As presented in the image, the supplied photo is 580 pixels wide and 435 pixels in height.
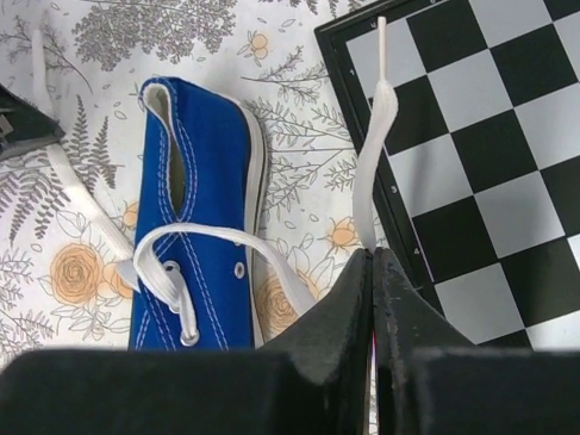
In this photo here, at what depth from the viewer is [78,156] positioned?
372mm

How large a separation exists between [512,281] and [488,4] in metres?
0.149

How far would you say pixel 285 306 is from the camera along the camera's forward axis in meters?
0.314

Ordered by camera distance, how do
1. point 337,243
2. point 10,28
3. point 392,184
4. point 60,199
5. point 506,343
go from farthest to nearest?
point 10,28 → point 60,199 → point 337,243 → point 392,184 → point 506,343

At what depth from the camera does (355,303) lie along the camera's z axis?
3.98 inches

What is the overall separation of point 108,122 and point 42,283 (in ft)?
0.380

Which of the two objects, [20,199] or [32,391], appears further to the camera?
[20,199]

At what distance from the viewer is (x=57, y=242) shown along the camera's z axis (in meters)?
0.373

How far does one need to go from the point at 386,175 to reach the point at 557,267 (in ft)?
0.330

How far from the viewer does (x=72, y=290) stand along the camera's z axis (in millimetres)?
366

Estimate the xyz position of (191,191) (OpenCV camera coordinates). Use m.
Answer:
(-0.048, -0.013, 0.270)

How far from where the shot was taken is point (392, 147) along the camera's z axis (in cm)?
27.6

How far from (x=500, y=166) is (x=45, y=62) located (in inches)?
12.50

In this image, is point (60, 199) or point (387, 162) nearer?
point (387, 162)

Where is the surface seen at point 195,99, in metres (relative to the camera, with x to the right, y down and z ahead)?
(-0.047, -0.061, 0.275)

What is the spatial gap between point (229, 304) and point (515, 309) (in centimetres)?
14.7

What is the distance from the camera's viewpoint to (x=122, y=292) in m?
0.353

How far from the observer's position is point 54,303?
0.370 metres

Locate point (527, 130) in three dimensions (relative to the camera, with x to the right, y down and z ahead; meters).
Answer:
(0.123, -0.045, 0.250)

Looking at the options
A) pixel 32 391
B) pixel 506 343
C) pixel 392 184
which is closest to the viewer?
pixel 32 391

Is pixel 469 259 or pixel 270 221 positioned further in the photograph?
pixel 270 221

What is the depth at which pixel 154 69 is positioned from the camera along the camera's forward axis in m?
0.355

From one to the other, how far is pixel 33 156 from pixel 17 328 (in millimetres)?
116
